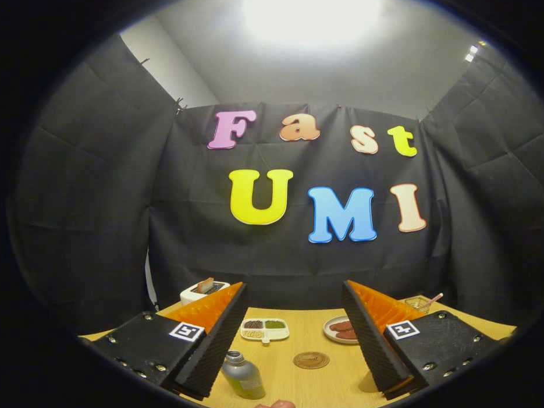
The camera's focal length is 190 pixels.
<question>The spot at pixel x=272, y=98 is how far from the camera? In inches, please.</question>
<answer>84.1</answer>
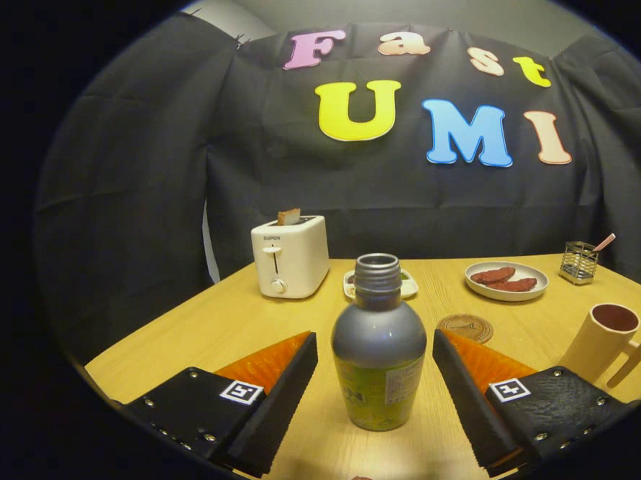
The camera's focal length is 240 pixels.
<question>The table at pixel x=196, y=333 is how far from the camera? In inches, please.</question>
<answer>13.5</answer>
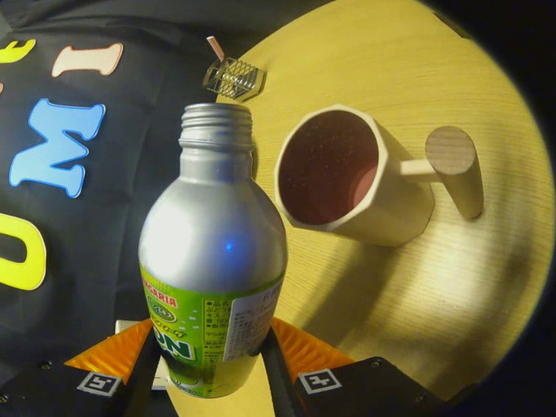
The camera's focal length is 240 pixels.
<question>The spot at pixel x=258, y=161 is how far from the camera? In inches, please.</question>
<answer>16.8</answer>
